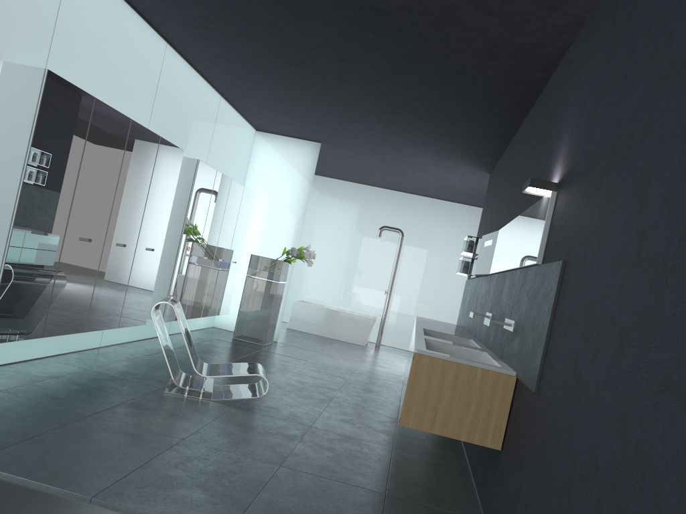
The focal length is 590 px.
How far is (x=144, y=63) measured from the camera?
6.77m

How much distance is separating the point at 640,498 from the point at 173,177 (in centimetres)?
641

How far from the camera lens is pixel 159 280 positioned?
7.89 m

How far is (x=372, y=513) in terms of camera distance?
391 centimetres

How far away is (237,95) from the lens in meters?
8.95

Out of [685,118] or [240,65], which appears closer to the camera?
[685,118]

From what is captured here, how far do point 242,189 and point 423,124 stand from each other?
3.26 m

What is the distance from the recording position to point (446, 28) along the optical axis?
17.0 ft

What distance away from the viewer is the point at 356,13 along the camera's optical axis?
5278 millimetres

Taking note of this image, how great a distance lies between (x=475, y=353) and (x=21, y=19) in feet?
15.6

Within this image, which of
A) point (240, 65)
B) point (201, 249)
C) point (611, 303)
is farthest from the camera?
point (201, 249)

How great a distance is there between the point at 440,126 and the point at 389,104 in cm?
89

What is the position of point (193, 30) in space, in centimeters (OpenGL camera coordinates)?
(-166, 266, -660)

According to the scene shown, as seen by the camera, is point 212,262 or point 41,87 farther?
point 212,262

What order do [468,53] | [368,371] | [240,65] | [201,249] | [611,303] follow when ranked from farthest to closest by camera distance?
[368,371]
[201,249]
[240,65]
[468,53]
[611,303]

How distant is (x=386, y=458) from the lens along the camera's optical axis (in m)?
5.20

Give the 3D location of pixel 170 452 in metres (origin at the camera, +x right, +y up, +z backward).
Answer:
(-1.22, -1.29, -4.22)

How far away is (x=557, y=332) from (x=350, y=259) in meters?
11.4

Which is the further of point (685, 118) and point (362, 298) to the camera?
point (362, 298)

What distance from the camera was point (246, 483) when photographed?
395 centimetres

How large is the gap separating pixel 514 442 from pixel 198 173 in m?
5.64

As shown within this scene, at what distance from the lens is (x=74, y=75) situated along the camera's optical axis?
5.60m

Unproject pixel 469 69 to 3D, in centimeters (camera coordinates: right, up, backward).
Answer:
(127, 202, -598)
